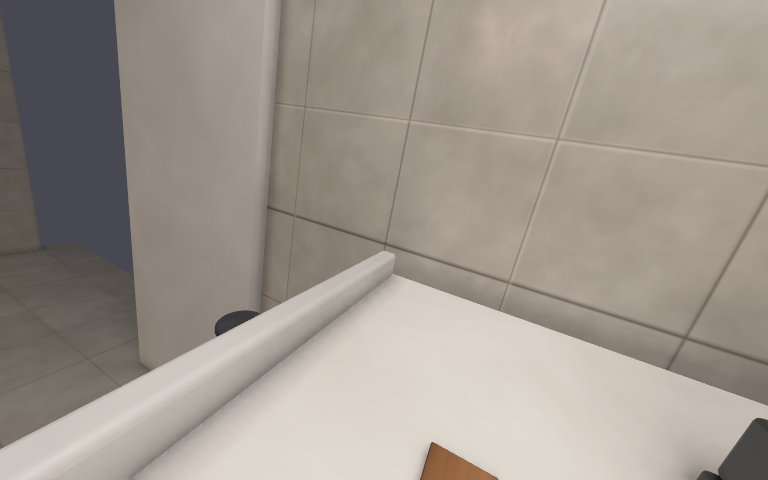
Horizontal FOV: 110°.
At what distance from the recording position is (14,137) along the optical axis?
1787 mm

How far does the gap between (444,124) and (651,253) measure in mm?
454

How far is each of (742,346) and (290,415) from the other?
2.370ft

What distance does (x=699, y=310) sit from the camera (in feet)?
1.55

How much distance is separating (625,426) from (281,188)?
2.782ft

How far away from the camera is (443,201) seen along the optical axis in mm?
617

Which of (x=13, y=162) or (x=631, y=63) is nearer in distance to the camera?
(x=631, y=63)

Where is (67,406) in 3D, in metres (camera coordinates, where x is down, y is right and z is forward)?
(0.633, -1.203, 1.028)

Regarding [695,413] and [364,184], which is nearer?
[695,413]

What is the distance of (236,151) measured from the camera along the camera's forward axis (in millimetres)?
783

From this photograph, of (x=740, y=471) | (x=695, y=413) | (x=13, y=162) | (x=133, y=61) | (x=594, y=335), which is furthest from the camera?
(x=13, y=162)

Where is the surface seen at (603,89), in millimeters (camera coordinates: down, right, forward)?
(-262, 382, 471)

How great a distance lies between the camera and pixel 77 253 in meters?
2.09

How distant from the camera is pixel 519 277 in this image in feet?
1.90

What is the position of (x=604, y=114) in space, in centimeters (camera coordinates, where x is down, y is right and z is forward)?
(-22.1, 38.8, 47.6)

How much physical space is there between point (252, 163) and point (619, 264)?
0.89 m

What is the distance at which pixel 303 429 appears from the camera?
0.796 feet

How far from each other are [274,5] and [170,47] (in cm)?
39.5

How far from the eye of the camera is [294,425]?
0.802 ft

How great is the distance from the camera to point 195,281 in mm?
979

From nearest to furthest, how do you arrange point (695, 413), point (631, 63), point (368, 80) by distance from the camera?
point (695, 413) < point (631, 63) < point (368, 80)

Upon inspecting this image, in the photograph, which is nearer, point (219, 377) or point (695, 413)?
point (219, 377)

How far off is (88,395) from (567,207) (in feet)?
5.81
